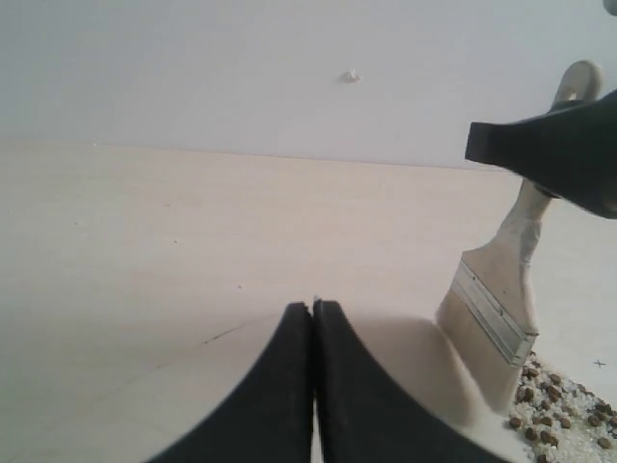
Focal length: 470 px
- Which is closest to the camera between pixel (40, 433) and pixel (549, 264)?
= pixel (40, 433)
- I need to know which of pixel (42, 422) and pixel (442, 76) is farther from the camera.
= pixel (442, 76)
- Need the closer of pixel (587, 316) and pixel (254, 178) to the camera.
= pixel (587, 316)
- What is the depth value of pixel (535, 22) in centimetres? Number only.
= 62.2
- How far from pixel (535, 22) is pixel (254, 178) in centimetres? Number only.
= 41.8
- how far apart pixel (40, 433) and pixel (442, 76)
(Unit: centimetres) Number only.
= 59.1
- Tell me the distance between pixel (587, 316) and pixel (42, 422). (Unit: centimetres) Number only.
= 45.9
